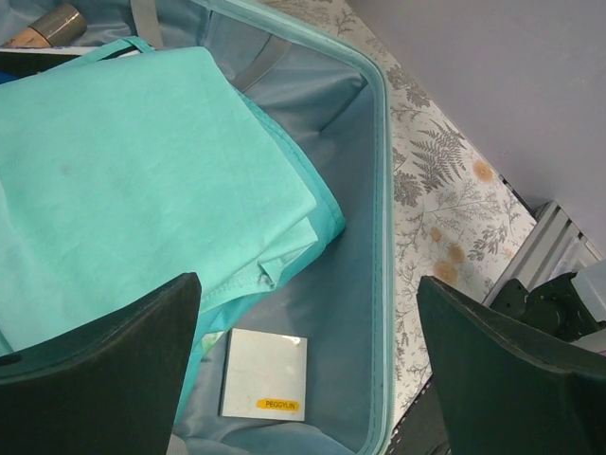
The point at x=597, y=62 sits 55 centimetres from the camera.
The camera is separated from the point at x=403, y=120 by 63 centimetres.
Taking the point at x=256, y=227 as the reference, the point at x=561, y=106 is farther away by 31 centimetres.
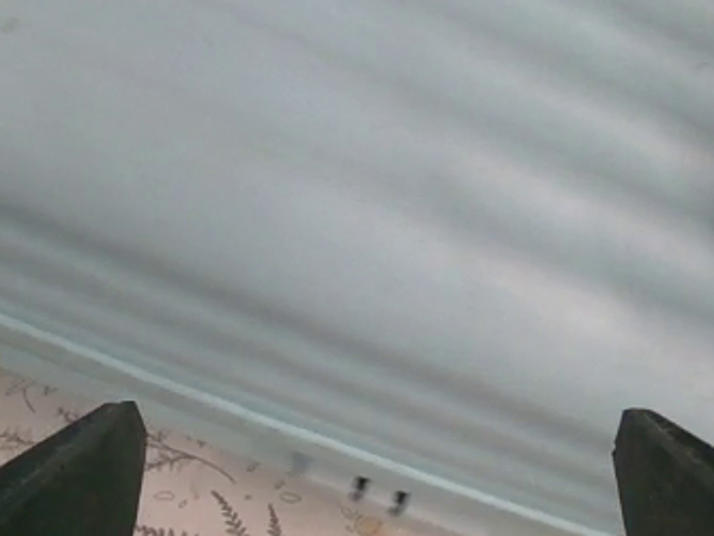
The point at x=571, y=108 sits 26 centimetres from the camera.
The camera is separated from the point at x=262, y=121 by 24 centimetres.
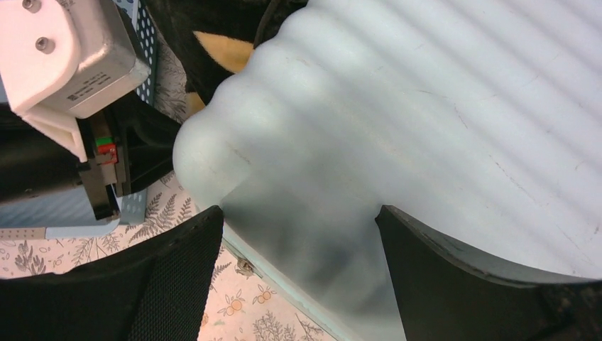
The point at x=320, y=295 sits 15 centimetres from the camera.
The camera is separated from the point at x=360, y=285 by 15 centimetres.
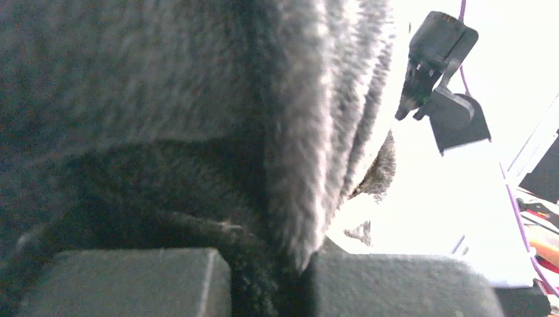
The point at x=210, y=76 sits 6 centimetres from the camera.
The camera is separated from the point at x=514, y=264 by 34 centimetres.
